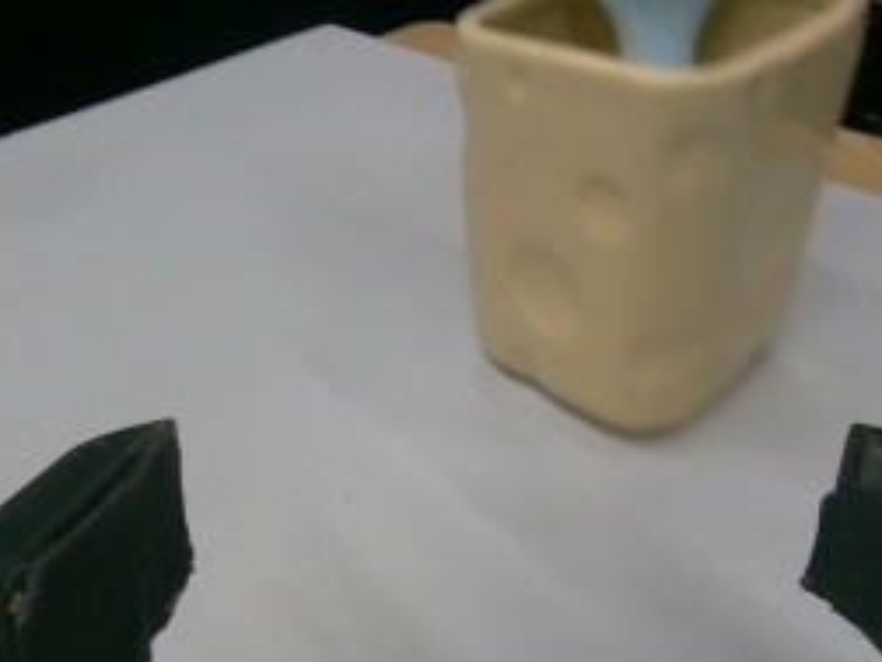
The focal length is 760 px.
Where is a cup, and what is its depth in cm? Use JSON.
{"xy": [645, 194], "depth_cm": 17.6}
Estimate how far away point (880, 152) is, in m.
0.386
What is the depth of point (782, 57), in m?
0.163
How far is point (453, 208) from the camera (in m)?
0.353
